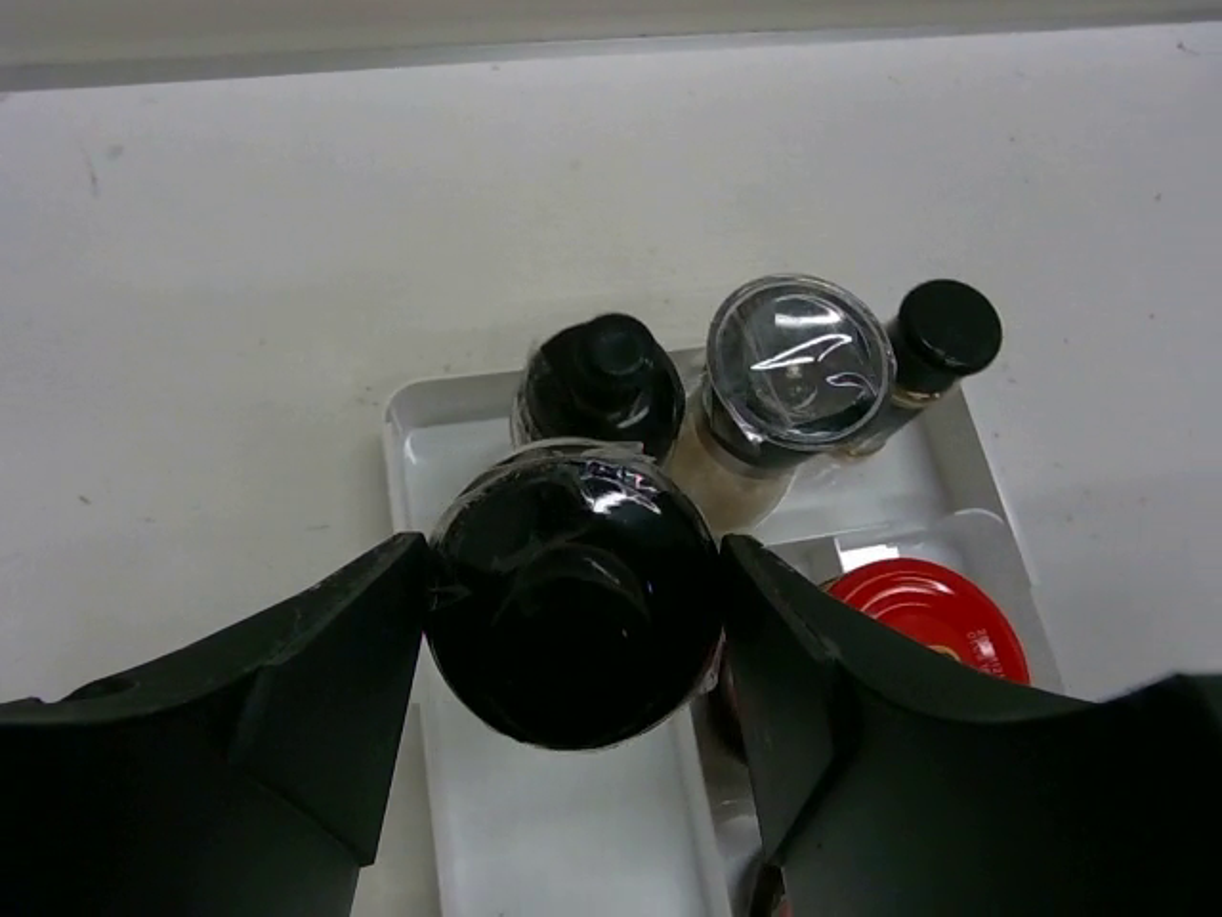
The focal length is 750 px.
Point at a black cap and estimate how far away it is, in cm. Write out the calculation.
Pixel: (944, 333)
Opposite edges: (937, 279), (953, 383)
Size in pixels = √((953 - 937)² + (383 - 279)²) = 105 px
Actual size ≈ 4.1 cm
Distance = focal length · actual size / size in pixels = 750 · 4.1 / 105 = 29.3 cm
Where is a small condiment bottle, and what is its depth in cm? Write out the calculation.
Pixel: (799, 363)
Opposite edges: (710, 329), (821, 453)
Size in pixels = √((821 - 710)² + (453 - 329)²) = 166 px
Actual size ≈ 5.3 cm
Distance = focal length · actual size / size in pixels = 750 · 5.3 / 166 = 23.9 cm
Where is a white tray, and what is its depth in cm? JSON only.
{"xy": [634, 830], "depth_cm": 31.0}
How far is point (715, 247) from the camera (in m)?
0.412
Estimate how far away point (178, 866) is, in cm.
6.6
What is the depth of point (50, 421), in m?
0.345
